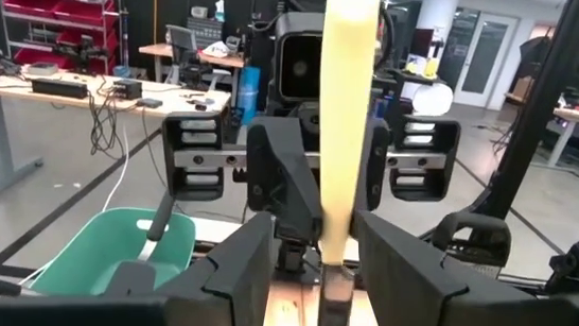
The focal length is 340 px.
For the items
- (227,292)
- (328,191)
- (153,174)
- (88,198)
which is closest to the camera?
(227,292)

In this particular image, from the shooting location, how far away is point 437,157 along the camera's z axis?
22.1 cm

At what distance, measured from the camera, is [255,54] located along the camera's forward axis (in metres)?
3.88

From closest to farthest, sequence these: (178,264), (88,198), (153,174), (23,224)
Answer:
(178,264)
(23,224)
(88,198)
(153,174)

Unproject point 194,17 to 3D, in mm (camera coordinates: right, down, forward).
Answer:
(-1207, -1842, 4365)

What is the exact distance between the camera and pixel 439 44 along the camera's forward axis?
3.69 metres

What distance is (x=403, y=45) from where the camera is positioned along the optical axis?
4.38 m

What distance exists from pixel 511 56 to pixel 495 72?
0.30 metres

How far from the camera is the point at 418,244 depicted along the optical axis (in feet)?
0.26

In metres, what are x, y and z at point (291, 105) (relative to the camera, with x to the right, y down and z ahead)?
(0.001, -0.037, 0.225)

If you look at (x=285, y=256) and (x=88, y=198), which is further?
(x=88, y=198)

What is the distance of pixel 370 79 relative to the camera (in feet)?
0.42

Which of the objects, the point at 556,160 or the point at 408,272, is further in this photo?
the point at 556,160

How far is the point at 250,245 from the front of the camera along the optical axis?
80mm

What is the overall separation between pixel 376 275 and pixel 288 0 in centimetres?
21.4

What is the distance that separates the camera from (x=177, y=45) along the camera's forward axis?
128.53 inches

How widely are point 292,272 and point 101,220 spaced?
14.86 inches

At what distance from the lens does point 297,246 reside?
0.68 meters

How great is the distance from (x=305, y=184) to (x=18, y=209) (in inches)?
105.30

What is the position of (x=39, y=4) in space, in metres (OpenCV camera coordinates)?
(-2.989, -1.889, 4.064)

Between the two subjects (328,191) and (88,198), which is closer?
(328,191)

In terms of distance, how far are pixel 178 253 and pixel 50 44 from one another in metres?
4.78

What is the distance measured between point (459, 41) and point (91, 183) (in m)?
5.33
